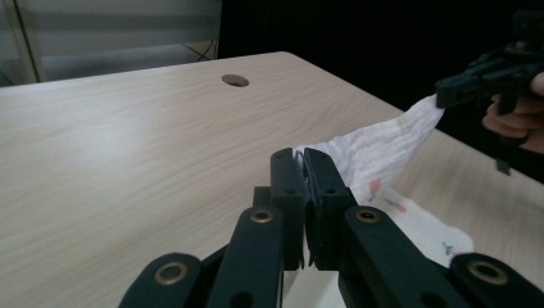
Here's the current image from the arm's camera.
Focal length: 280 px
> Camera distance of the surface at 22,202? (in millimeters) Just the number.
222
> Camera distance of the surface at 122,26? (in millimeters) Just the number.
1341
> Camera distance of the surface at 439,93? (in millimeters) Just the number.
268
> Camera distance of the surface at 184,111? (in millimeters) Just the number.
379
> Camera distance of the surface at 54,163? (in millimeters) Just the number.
259
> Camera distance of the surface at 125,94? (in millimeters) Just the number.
377
